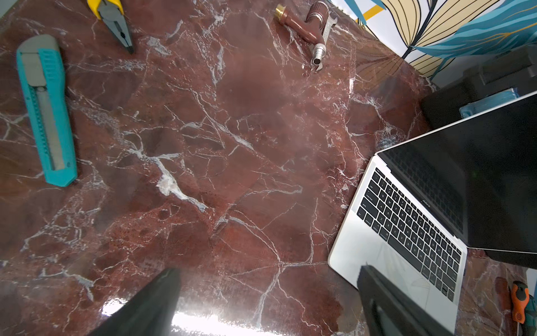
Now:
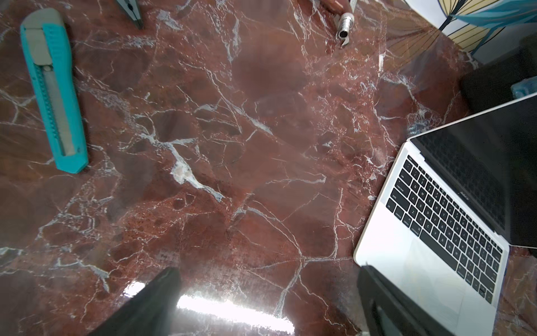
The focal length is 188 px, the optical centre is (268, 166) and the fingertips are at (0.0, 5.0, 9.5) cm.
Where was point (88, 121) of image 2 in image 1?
[78, 137]
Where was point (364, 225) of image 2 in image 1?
[337, 232]
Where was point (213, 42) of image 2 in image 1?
[199, 66]
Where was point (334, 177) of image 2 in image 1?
[310, 188]
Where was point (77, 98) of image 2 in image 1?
[68, 116]
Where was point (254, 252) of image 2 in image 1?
[236, 259]
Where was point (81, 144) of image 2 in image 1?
[71, 159]
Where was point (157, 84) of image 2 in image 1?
[145, 103]
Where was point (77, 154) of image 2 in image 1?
[66, 169]
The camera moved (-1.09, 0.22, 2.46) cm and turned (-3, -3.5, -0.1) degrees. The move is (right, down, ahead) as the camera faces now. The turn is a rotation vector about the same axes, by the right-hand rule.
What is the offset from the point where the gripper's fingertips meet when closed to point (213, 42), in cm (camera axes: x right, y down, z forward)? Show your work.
In image 1: (199, 66)
Lens distortion: small
With the camera's turn undone = (199, 66) rotated by (3, 3.5, 0.1) degrees = (210, 55)
Disparity in y = 55 - 42 = 13 px
Pixels from centre = 55 - 166 = -111 px
Depth = (focal length * move down - pixels from centre * move ahead) / disparity = (188 * 0.22 - (-111) * 2.46) / 13 = (41.36 - (-273.06)) / 13 = 314.42 / 13 = 24.2 cm
Right of the camera ≈ -7.1 cm
Down from the camera ≈ -14.9 cm
From the fingertips = (right, down, depth) - fingertips = (-7.1, -14.9, 24.2) - (0.0, 5.0, 9.5) = (-7.1, -19.9, 14.7) cm
If I closed now, would that point be between the fingertips? no
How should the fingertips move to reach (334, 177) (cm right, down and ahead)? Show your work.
In image 1: (310, 188)
Lens distortion: small
With the camera's turn undone = (310, 188) rotated by (3, 3.5, 0.1) degrees = (322, 178)
Disparity in x = 322 - 334 = -12 px
Pixels from centre = 322 - 268 = 54 px
Depth = (focal length * move right - pixels from centre * move ahead) / disparity = (188 * (-1.09) - 54 * 2.46) / (-12) = (-204.92 - 132.84) / (-12) = -337.76 / (-12) = 28.1 cm
Right of the camera = (x - centre x) * depth / focal length = (334 - 268) * 28.1 / 188 = 9.9 cm
Down from the camera = (y - centre y) * depth / focal length = (177 - 166) * 28.1 / 188 = 1.6 cm
From the fingertips = (right, down, depth) - fingertips = (9.9, 1.6, 28.1) - (0.0, 5.0, 9.5) = (9.9, -3.4, 18.6) cm
If I closed now, would that point be between the fingertips? no
